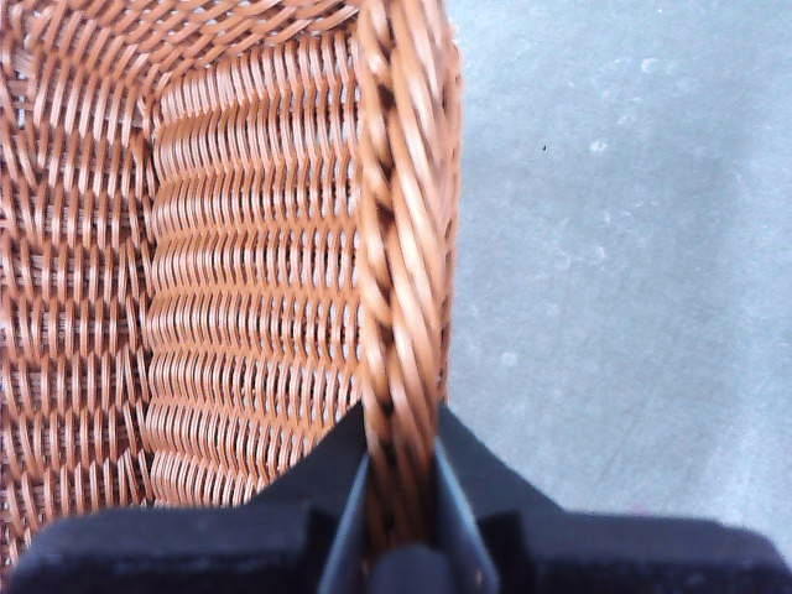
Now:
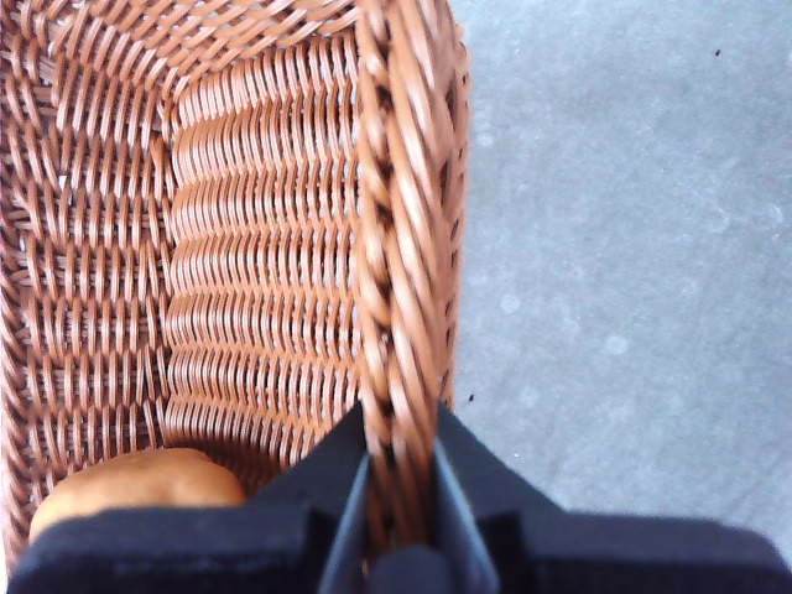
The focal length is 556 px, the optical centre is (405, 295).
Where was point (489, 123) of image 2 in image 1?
hidden
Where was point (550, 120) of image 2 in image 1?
hidden
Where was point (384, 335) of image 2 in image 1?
moved
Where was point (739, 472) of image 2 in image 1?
[609, 436]
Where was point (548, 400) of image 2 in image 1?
[466, 409]
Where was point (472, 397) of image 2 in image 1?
hidden
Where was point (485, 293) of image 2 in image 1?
hidden
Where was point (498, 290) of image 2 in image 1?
hidden
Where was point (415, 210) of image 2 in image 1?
moved
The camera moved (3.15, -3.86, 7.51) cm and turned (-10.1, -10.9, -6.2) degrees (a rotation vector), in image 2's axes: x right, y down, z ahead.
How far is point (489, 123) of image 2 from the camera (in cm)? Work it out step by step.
Same point in image 1: hidden, so can't triangulate
Depth ≈ 35.9 cm
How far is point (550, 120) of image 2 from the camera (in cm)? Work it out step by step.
Same point in image 1: hidden, so can't triangulate
Depth ≈ 34.5 cm
